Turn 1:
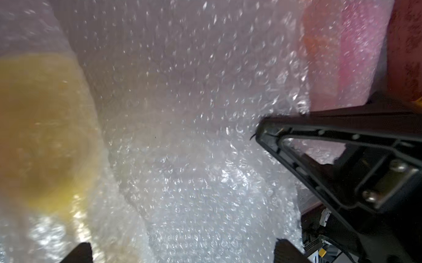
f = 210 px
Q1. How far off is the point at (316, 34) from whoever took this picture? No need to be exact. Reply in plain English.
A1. The estimated depth of the point at (316, 34) from the camera is 26 centimetres.

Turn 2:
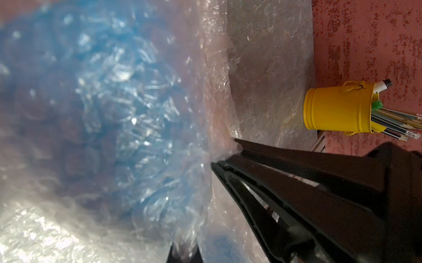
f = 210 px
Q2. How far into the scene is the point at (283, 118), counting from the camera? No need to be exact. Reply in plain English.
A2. The distance between the lens and the point at (283, 118) is 43 centimetres.

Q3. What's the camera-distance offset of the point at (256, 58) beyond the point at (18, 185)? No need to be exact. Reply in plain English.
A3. How much farther the point at (256, 58) is than the point at (18, 185) from the camera: 23 centimetres.

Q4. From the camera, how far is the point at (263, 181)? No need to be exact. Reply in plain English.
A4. In this image, the depth of the point at (263, 181) is roughly 10 centimetres.

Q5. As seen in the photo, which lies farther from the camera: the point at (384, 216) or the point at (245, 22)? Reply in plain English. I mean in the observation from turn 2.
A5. Ranking the point at (384, 216) and the point at (245, 22) by depth, the farther comes out as the point at (245, 22).

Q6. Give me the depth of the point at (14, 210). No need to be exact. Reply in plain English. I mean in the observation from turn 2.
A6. The point at (14, 210) appears at a camera distance of 10 centimetres.

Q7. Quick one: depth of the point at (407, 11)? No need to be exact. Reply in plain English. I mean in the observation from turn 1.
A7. The point at (407, 11) sits 53 centimetres from the camera.

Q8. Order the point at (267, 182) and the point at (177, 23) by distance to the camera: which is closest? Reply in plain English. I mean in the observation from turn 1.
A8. Comparing how far the point at (267, 182) and the point at (177, 23) are from the camera, the nearer is the point at (177, 23).

